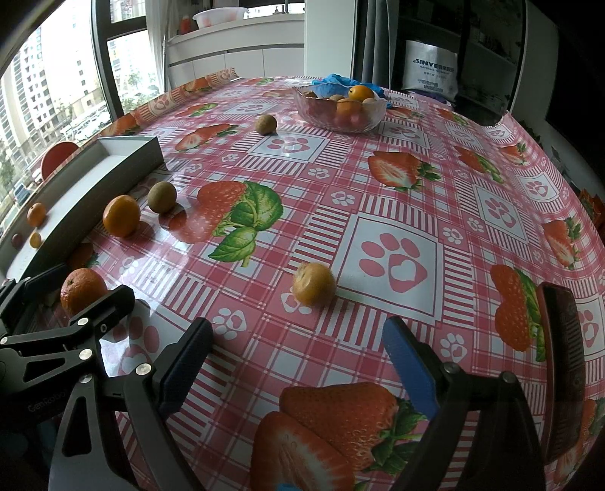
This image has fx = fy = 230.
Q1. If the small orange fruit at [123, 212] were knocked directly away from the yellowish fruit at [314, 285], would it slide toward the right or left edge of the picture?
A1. Left.

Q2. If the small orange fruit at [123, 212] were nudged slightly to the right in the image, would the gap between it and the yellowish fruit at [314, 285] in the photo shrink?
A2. Yes.

